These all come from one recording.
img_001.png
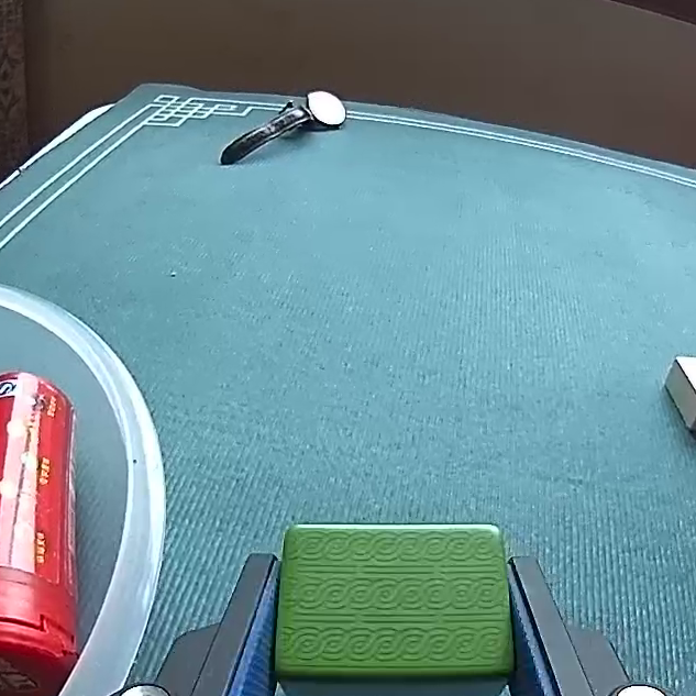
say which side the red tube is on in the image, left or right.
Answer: Left.
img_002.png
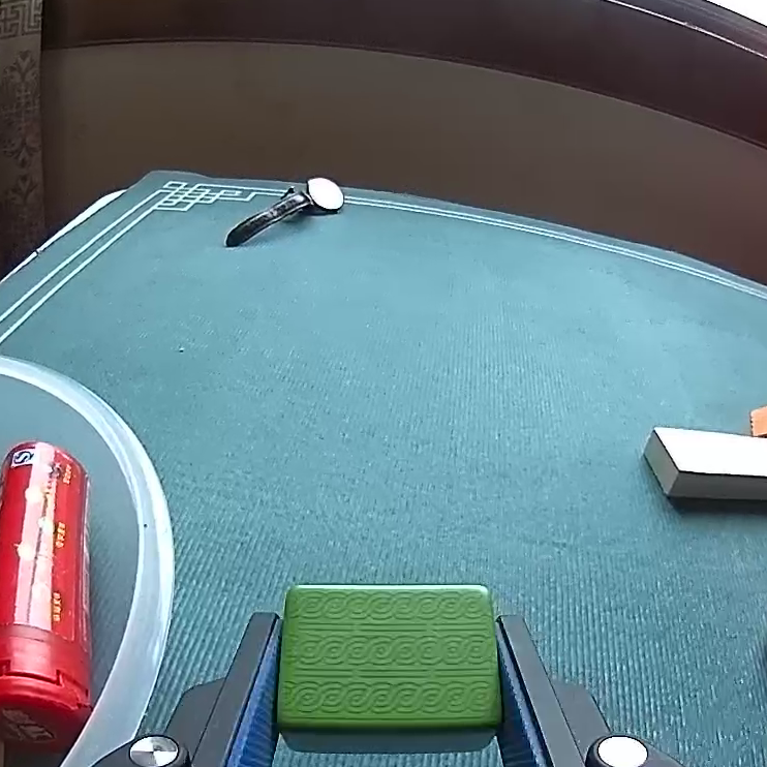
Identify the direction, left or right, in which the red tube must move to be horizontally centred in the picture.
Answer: Right.
